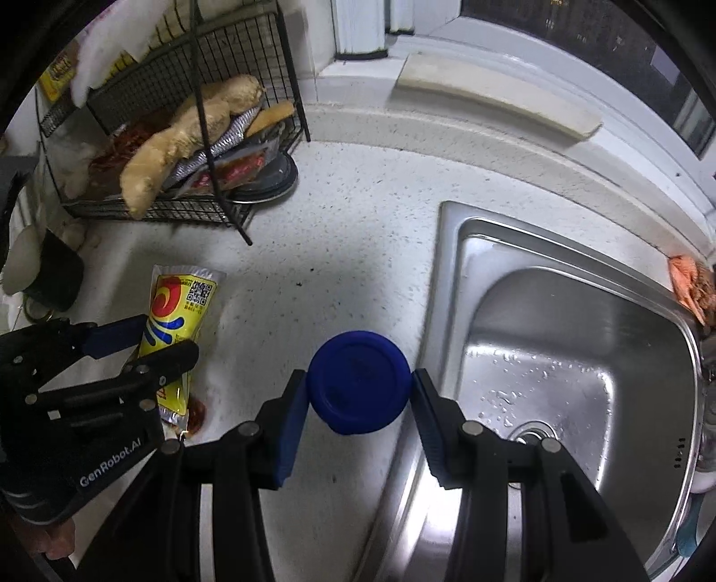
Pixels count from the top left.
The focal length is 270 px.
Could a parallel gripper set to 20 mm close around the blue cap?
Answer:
no
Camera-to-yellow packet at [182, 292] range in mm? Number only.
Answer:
129
